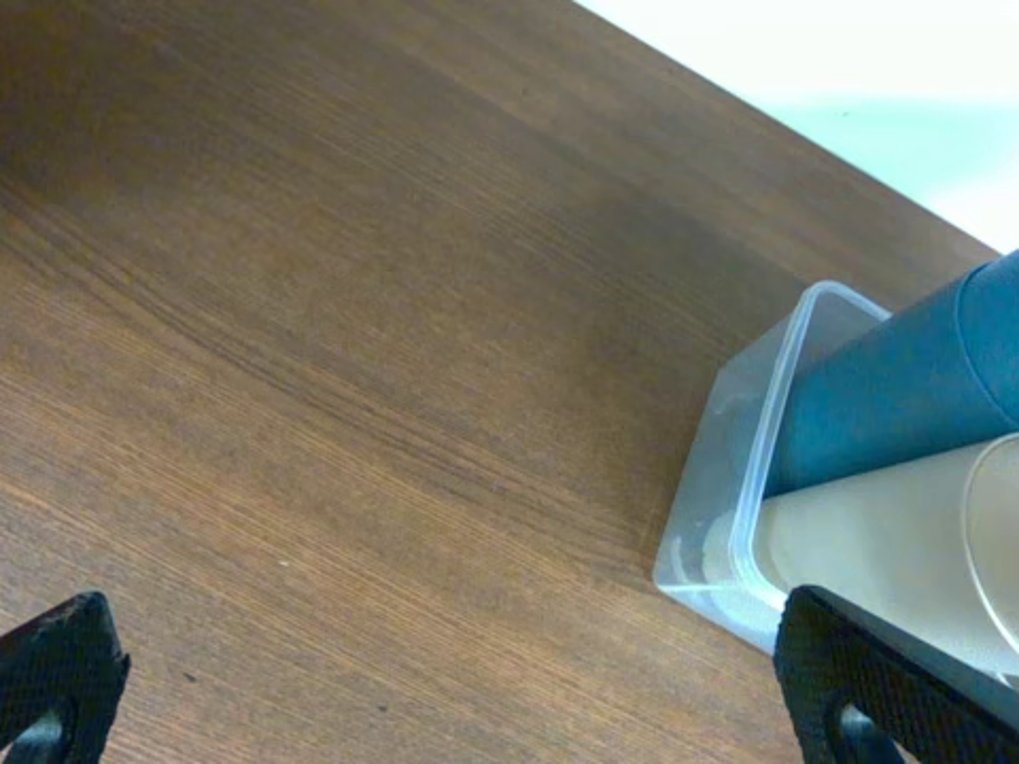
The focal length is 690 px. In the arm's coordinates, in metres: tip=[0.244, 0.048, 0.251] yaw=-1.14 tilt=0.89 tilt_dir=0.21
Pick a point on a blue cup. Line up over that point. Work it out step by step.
Blue cup: pixel (998, 359)
Where the gripper would land: (306, 660)
Error right in the image ≈ 0.242 m
Error up in the image ≈ 0.109 m
Image right, in the arm's axes = (cos(yaw), sin(yaw)) = (cos(-1.14), sin(-1.14)) = (0.418, -0.909)
Image up, in the arm's axes = (-sin(yaw), cos(yaw)) = (0.909, 0.418)
Move = error right × image right + error up × image up = 0.242 × (0.418, -0.909) + 0.109 × (0.909, 0.418) = (0.200, -0.174) m
Target = tip + move = (0.244, 0.048) + (0.200, -0.174) = (0.444, -0.126) m
Length of the move = √(0.200² + (-0.174)²) = 0.265 m
Already lined up (within 0.02 m)? 0.265 ≥ 0.02, so no
